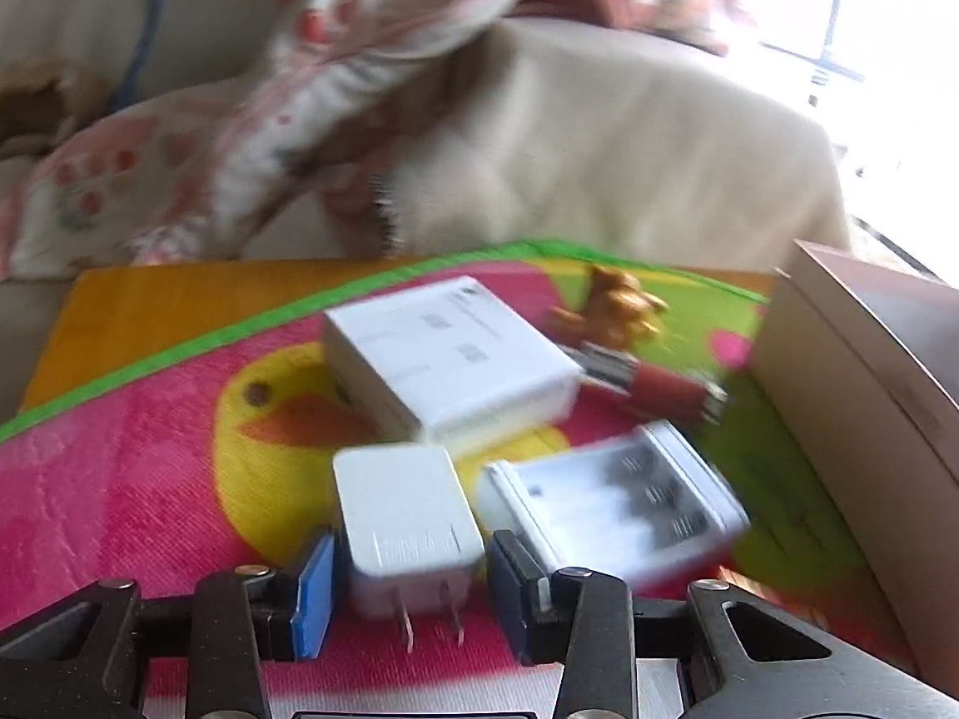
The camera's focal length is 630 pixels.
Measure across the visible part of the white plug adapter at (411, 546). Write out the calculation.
Physical size ≈ 4.3 cm
Endpoints: (402, 444), (418, 614)
Apparent size = √((418 - 402)² + (614 - 444)²) = 171 px
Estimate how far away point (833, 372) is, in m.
0.209
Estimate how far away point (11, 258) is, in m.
0.406
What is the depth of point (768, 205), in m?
0.353
